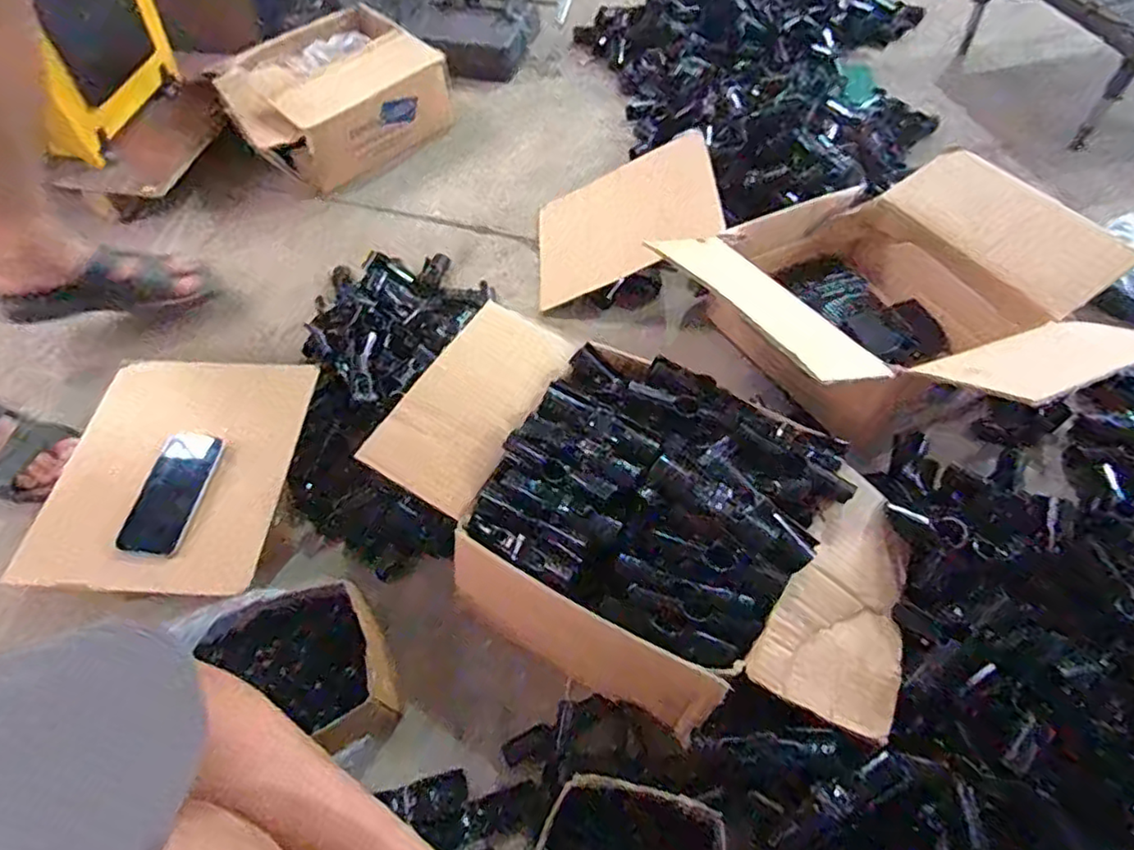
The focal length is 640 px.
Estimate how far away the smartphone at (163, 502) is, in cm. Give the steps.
Opposite edges: (201, 433), (140, 555)
True size parallel to the image plane ≈ 15.4 cm
Size in the image = √((201 − 140)² + (555 − 433)²) = 136 px
Distance = focal length × true size ÷ size in the image = 640 × 15.4 ÷ 136 = 72.5 cm
